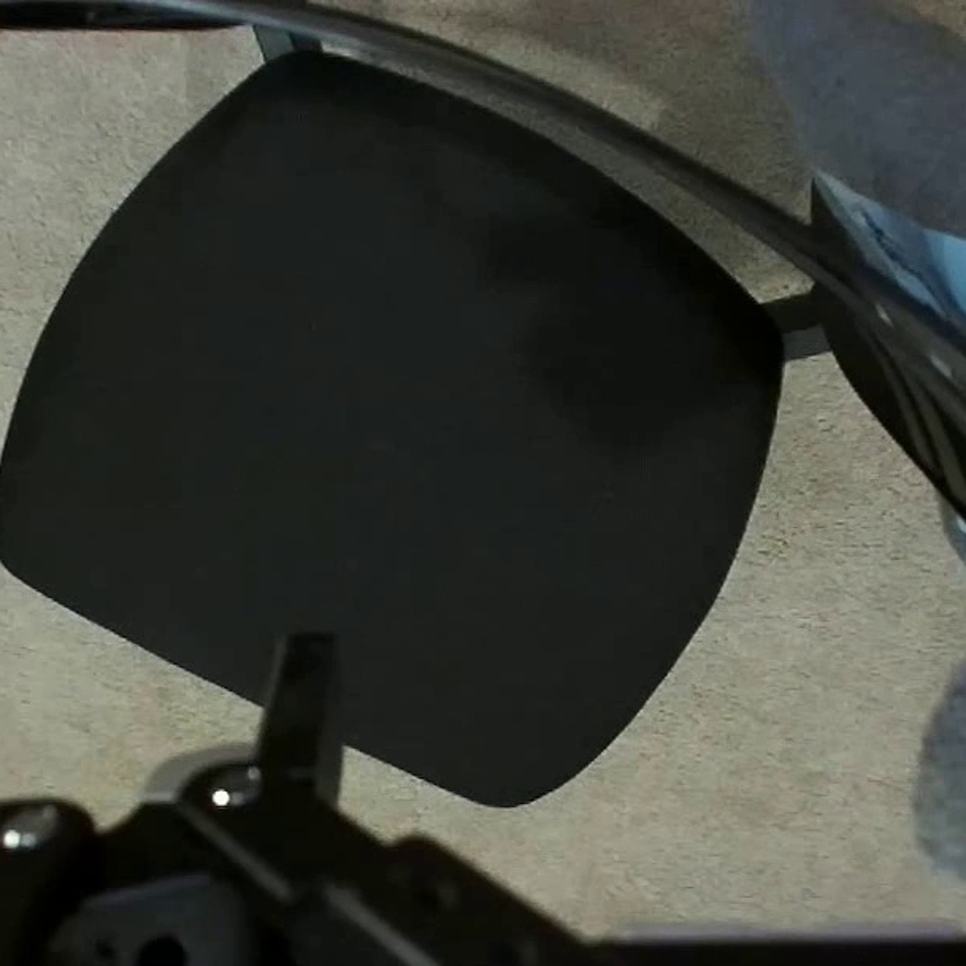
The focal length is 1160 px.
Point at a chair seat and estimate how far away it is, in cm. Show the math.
Pixel: (391, 430)
Edges: (81, 262), (720, 581)
Span in the image = √((720 - 81)² + (581 - 262)²) = 714 px
Real span ≈ 42.6 cm
Depth = focal length × real span / span in the image = 1160 × 42.6 / 714 = 69.2 cm
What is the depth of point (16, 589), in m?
1.409
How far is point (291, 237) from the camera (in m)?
0.646
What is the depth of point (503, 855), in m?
1.555
